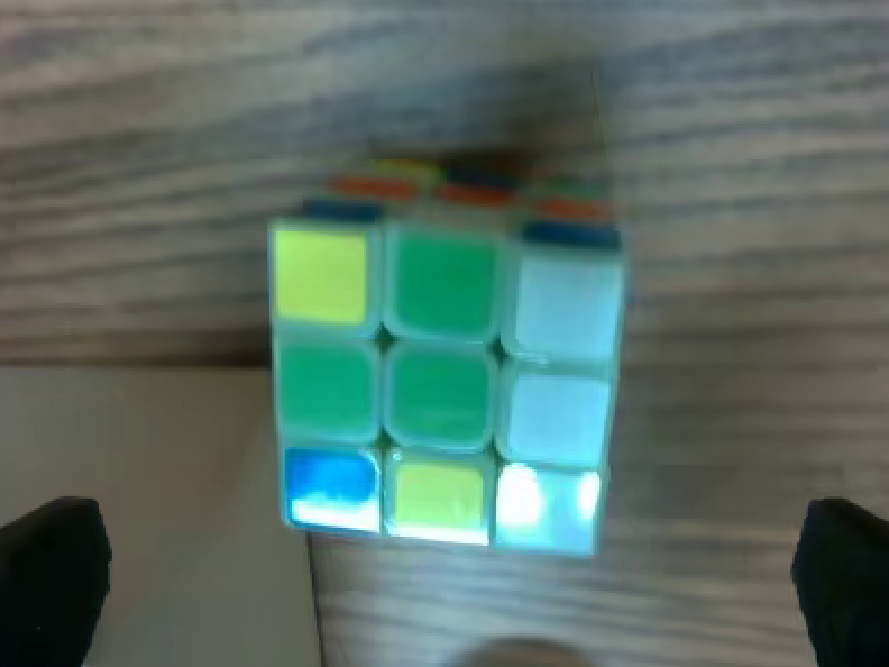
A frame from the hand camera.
<question>What's the spacing between the jaw tips and the cube @ (548, 499) in inches? Format: JSON</question>
<answer>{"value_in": 1.3}</answer>
